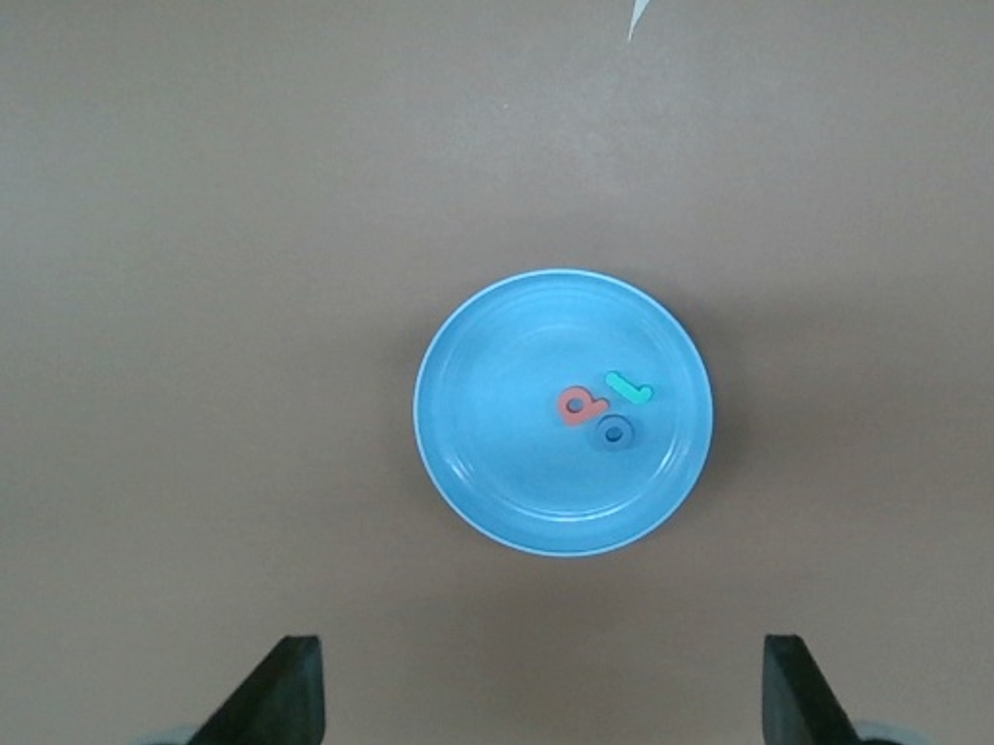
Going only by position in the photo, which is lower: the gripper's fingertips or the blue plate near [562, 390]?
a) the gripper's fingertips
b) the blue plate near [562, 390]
a
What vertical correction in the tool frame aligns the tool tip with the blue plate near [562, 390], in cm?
up by 1.7 cm
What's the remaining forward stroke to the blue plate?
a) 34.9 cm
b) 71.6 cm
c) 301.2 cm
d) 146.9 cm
a
